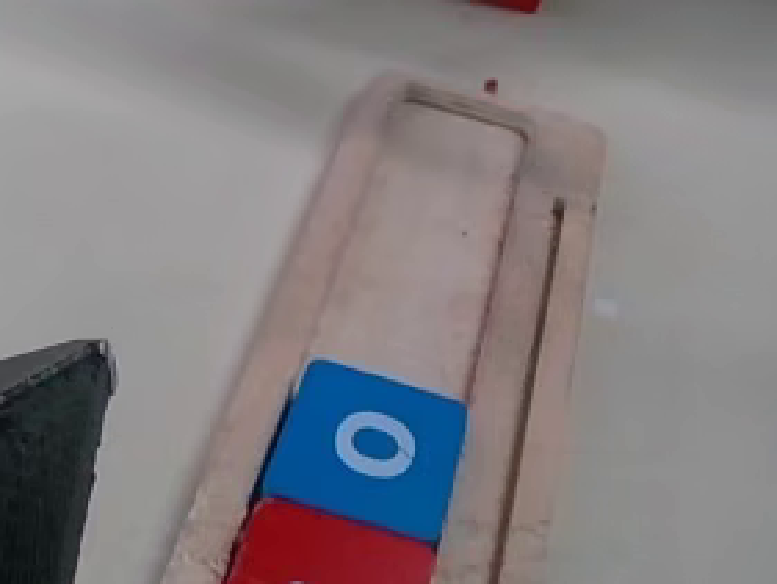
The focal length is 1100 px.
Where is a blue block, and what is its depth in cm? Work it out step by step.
Location: (366, 452)
Endpoints: (286, 426), (453, 473)
Size in pixels = sqrt((453 - 286)**2 + (473 - 426)**2) = 173 px
True size ~ 3.0 cm
Depth = focal length * true size / size in pixels = 1100 * 3.0 / 173 = 19.1 cm
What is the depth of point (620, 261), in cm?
24.2
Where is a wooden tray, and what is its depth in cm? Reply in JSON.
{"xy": [438, 258], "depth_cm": 22.7}
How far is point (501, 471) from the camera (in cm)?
19.5
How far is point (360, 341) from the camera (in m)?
0.208
